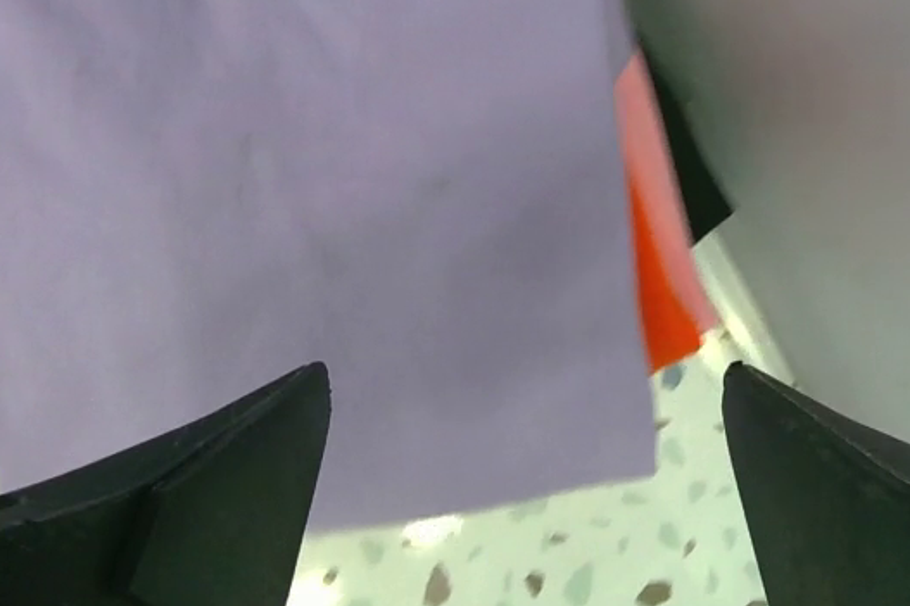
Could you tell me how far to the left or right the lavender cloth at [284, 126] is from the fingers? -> Left by 8.4 cm.
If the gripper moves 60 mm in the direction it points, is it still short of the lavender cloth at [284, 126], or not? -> Yes.
